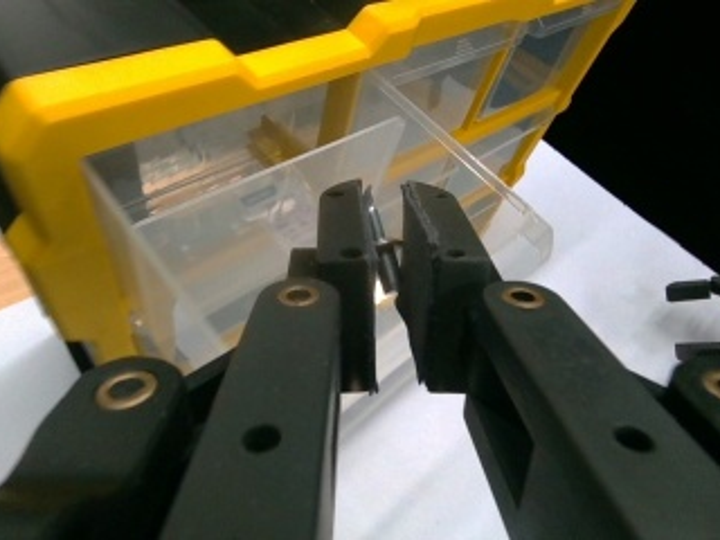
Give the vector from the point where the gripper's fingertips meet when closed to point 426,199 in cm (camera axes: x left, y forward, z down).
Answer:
(-1.1, 0.1, -1.1)

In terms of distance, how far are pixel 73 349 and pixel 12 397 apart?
0.126 meters

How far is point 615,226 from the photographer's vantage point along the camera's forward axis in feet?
2.143

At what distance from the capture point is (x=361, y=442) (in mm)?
406

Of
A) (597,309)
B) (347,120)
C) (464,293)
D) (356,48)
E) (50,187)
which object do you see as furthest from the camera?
(597,309)

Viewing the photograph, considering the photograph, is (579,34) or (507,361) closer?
(507,361)

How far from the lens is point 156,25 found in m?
0.151

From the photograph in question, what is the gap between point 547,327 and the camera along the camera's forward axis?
0.073m

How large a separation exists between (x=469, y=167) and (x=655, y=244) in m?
0.586

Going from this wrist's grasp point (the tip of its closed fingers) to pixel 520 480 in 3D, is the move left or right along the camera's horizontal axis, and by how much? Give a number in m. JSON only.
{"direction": "right", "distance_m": 0.020}

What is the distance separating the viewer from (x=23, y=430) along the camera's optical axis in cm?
35.5

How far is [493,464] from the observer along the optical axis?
80 mm

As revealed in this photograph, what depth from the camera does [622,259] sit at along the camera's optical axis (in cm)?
61.7

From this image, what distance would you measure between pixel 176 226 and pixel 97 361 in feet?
0.372

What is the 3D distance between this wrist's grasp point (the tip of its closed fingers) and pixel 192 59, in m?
0.086

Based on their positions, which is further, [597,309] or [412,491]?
[597,309]

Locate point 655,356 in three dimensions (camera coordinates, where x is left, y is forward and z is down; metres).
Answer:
(-0.324, 0.535, 0.095)

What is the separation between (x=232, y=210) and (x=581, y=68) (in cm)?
33.6

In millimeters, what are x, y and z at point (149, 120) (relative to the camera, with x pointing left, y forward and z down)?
(60, 139, -43)

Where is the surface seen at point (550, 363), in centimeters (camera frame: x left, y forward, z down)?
(-2.5, 6.6, 1.3)

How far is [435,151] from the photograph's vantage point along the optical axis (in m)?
0.194

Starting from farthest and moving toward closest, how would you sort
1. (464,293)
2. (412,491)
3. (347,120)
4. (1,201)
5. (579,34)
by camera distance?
(412,491) → (579,34) → (347,120) → (1,201) → (464,293)

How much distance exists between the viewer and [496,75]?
0.297 m

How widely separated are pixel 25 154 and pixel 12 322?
1.162 feet

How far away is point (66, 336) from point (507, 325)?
176 mm

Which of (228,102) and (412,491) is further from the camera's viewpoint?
(412,491)

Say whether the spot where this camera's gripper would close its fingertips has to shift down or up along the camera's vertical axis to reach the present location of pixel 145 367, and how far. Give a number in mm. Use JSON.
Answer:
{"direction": "down", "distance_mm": 18}
